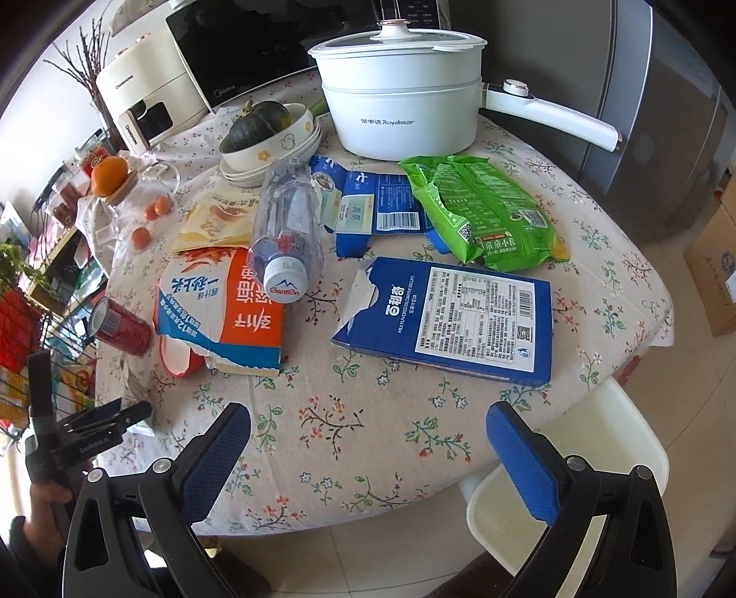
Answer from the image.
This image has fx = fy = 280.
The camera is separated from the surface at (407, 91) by 0.233 meters.
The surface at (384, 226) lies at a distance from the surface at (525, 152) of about 0.278 meters.
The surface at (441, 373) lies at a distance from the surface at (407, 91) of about 0.299 meters.
